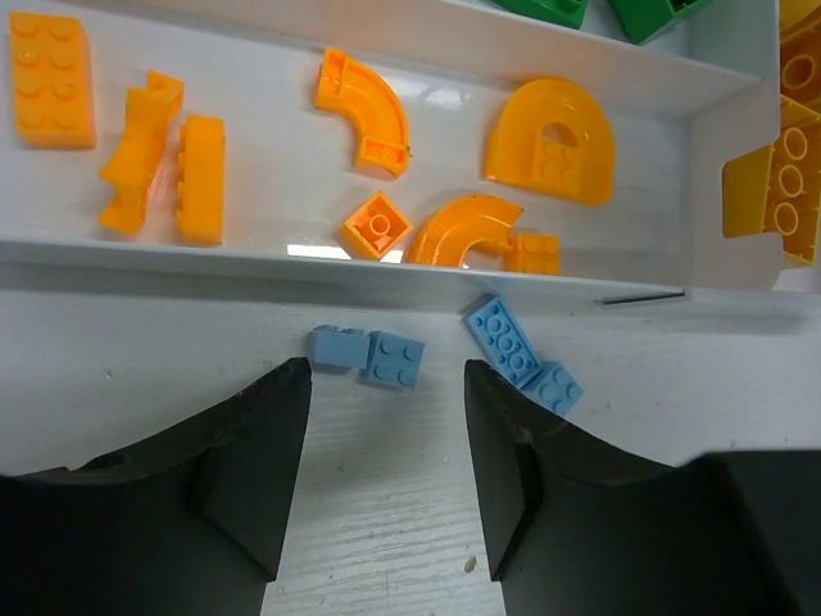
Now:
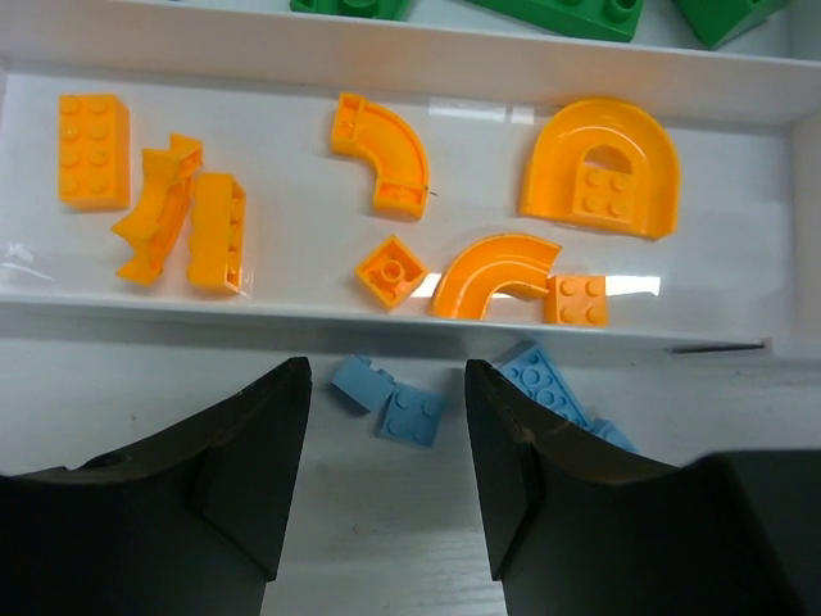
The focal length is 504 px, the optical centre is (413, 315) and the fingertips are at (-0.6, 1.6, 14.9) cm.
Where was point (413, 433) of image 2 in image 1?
[397, 377]
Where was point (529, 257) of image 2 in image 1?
[495, 217]
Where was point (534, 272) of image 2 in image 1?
[500, 231]
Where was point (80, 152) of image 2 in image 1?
[41, 80]
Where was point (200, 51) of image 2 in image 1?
out of view
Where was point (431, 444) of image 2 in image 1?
[414, 385]
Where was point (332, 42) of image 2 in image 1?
out of view
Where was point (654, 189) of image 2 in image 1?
[596, 162]
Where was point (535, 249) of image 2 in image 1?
[500, 210]
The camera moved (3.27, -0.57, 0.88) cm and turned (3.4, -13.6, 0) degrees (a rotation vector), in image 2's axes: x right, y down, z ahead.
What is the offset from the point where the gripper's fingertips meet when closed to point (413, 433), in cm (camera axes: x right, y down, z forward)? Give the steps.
In image 1: (397, 377)
Lens distortion: small
With the camera's turn undone = (397, 377) rotated by (-3.4, 13.6, 0) degrees = (519, 409)
Disparity in x = 519 - 413 = 106 px
Pixels from centre = 519 - 413 = 106 px
Depth = (focal length × move right - pixels from centre × move ahead) / disparity = (504 × 3.27 - 106 × 0.88) / 106 = (1648.08 - 93.28) / 106 = 1554.8 / 106 = 14.7 cm
Right of the camera = (x - centre x) × depth / focal length = (413 - 413) × 14.7 / 504 = 0.0 cm
Down from the camera = (y - centre y) × depth / focal length = (433 - 315) × 14.7 / 504 = 3.4 cm
Offset = (right, down, depth) - fingertips = (0.0, 3.4, 14.7) - (-0.6, 1.6, 14.9) = (0.6, 1.8, -0.2) cm
If I closed now, would that point be between the fingertips? yes
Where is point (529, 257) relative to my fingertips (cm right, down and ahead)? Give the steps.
In image 1: (495, 217)
Lens distortion: small
With the camera's turn undone = (495, 217) rotated by (-3.4, 13.6, 0) degrees = (624, 242)
Disparity in x = 624 - 529 = 95 px
Pixels from centre = 624 - 413 = 211 px
Depth = (focal length × move right - pixels from centre × move ahead) / disparity = (504 × 3.27 - 211 × 0.88) / 95 = (1648.08 - 185.68) / 95 = 1462.4 / 95 = 15.4 cm
Right of the camera = (x - centre x) × depth / focal length = (529 - 413) × 15.4 / 504 = 3.5 cm
Down from the camera = (y - centre y) × depth / focal length = (257 - 315) × 15.4 / 504 = -1.8 cm
Offset = (right, down, depth) - fingertips = (3.5, -1.8, 15.4) - (-0.6, 1.6, 14.9) = (4.1, -3.4, 0.5) cm
If I closed now, would that point be between the fingertips? no
